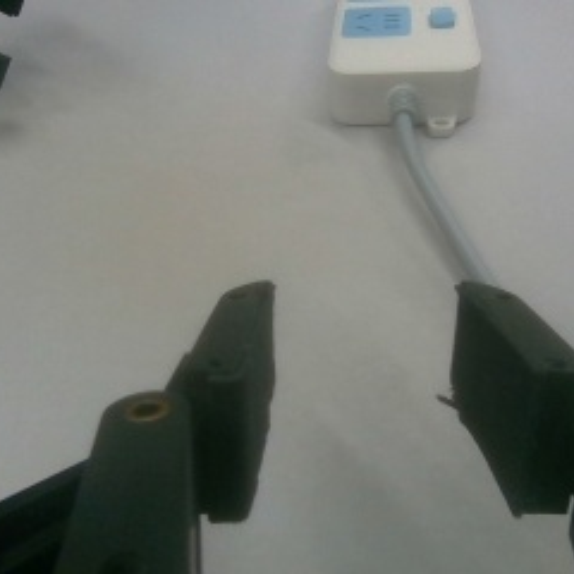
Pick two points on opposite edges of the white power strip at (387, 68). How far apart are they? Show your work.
Actual size ≈ 6.6 cm
Opposite edges: (331, 68), (479, 68)
Size in the image = 479 - 331 = 148 px
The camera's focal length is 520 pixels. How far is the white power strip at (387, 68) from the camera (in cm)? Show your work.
Distance = focal length · actual size / size in the image = 520 · 6.6 / 148 = 23.2 cm
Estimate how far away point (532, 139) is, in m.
0.240
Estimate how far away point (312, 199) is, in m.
0.225
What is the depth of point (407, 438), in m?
0.156
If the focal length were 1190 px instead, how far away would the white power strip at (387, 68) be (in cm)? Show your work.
Distance = focal length · actual size / size in the image = 1190 · 6.6 / 148 = 53.1 cm
